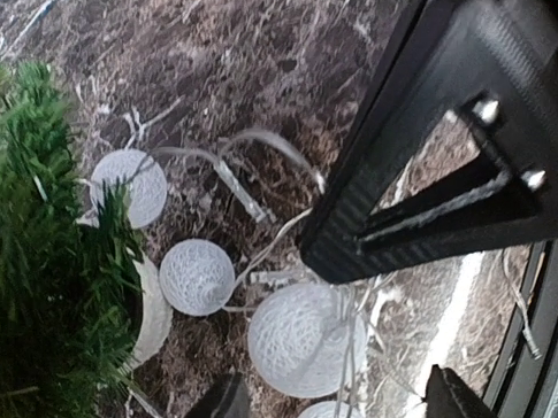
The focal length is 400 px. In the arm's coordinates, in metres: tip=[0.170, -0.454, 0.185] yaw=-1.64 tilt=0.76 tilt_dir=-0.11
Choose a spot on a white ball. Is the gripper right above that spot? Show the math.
White ball: at (298, 332)
Where the gripper would land: (332, 364)
Gap right in the image ≈ -0.014 m
Gap up in the image ≈ 0.014 m
Image right, in the arm's axes = (cos(yaw), sin(yaw)) = (cos(-1.64), sin(-1.64)) = (-0.069, -0.998)
Image up, in the arm's axes = (-sin(yaw), cos(yaw)) = (0.998, -0.069)
Move = gap right · image right + gap up · image up = -0.014 · (-0.069, -0.998) + 0.014 · (0.998, -0.069) = (0.015, 0.013) m
Goal = tip + move = (0.170, -0.454) + (0.015, 0.013) = (0.185, -0.441) m
Length of the move = √(0.015² + 0.013²) = 0.01985 m
Lined up (within 0.02 m)? 0.01985 < 0.02, so yes
